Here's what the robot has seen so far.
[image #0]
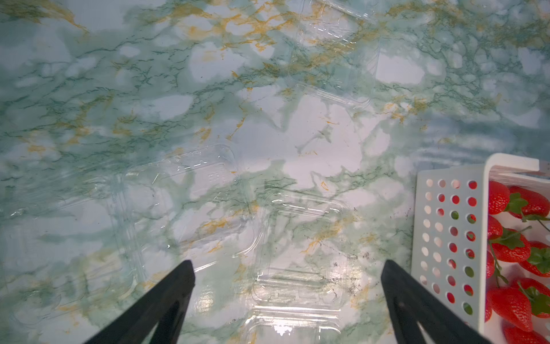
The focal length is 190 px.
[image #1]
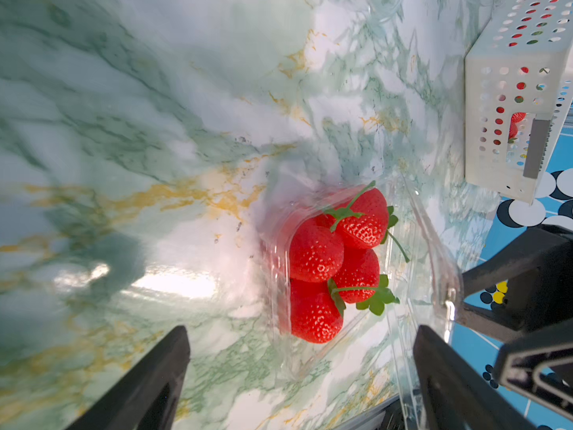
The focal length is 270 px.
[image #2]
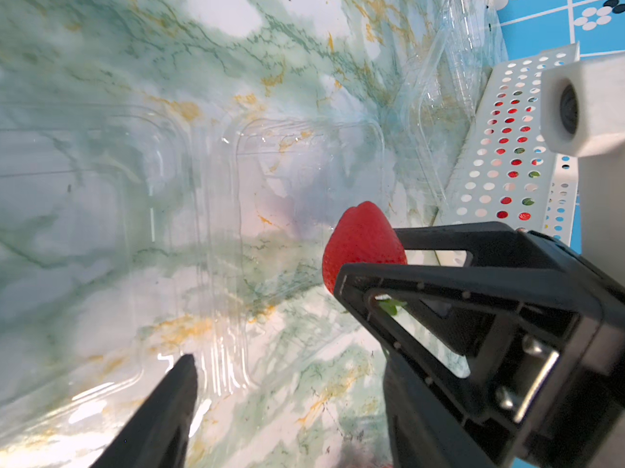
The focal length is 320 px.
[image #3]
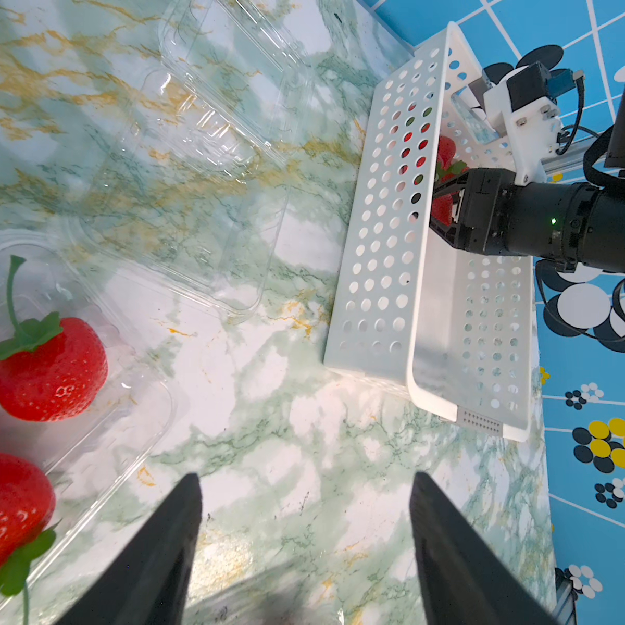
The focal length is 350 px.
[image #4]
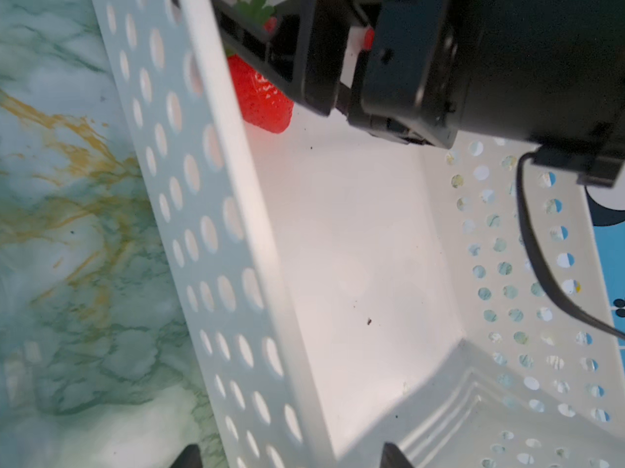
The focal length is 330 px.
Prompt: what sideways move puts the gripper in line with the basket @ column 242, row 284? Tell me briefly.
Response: From here, 0.010 metres to the left.

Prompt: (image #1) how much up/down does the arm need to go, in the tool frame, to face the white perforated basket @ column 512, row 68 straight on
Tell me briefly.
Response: About 0.069 metres up.

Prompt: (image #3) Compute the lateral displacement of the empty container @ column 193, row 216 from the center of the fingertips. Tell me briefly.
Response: 0.064 metres to the left.

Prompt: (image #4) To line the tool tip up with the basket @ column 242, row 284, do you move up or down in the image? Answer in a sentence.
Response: Move up in the image.

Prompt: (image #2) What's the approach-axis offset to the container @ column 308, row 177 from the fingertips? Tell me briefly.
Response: About 0.101 metres.

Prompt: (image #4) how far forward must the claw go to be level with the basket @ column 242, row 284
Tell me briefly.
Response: Looks like 0.007 metres.

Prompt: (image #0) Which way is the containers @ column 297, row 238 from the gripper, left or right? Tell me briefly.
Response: Going by the photo, right.

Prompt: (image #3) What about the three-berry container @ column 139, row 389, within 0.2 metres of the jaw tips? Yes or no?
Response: Yes.

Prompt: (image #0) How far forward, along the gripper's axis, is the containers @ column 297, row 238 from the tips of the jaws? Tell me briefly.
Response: 0.096 metres from the fingertips.

